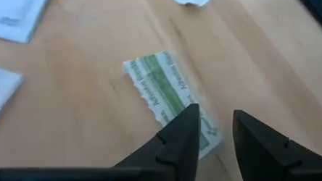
approach-axis distance from the gripper tips to the green-striped strip at pixel 169,93 - 0.5 cm
the green-striped strip at pixel 169,93 L-R distance from jaws - 2.1 cm to the left
gripper-frame vertical shift to the green-striped strip at pixel 169,93 - 1.0 cm up
